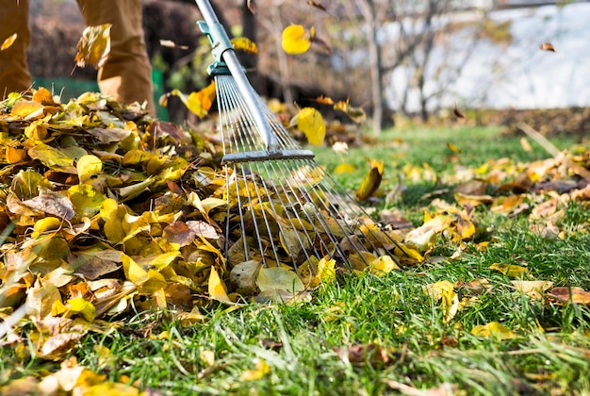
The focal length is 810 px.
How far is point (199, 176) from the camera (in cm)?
126.1
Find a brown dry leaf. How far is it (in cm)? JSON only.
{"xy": [51, 204], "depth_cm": 107.3}
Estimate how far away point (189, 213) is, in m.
1.167
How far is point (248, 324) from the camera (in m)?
0.985
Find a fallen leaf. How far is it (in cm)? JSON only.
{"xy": [493, 331], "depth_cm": 94.0}
